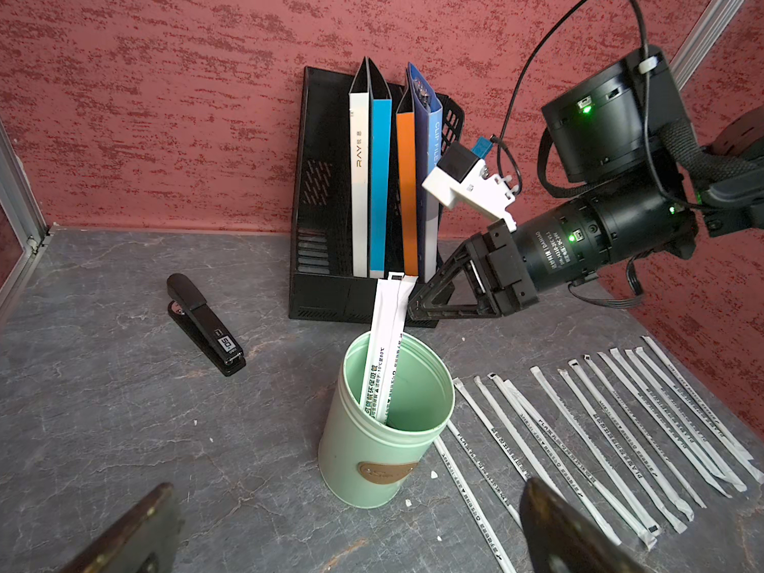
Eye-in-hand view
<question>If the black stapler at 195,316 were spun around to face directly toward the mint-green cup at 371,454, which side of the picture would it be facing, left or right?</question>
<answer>Right</answer>
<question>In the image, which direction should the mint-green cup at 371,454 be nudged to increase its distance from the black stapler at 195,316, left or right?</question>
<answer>Right</answer>
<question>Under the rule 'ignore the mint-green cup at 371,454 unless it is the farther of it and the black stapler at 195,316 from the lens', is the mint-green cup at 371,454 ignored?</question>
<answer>Yes</answer>
